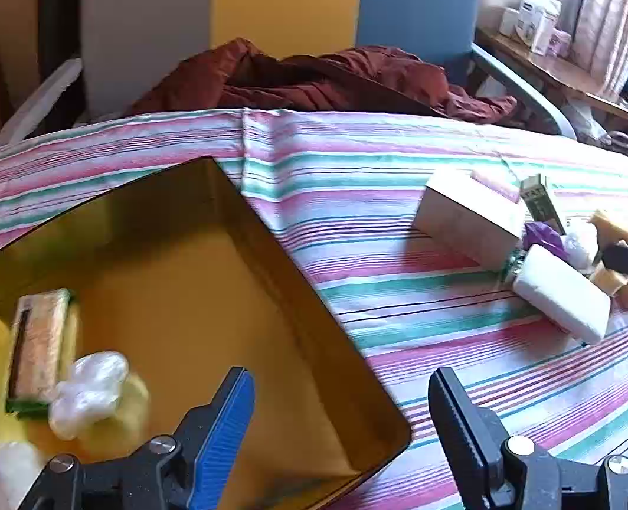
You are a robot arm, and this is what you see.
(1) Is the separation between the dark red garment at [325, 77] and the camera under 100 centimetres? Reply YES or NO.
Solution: YES.
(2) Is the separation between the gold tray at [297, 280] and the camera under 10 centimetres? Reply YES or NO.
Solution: NO.
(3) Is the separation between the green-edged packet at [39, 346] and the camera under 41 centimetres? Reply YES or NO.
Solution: YES.
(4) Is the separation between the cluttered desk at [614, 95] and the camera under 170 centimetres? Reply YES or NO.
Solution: YES.
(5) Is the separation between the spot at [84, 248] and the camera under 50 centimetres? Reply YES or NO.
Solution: YES.
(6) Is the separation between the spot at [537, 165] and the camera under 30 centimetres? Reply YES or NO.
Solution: NO.
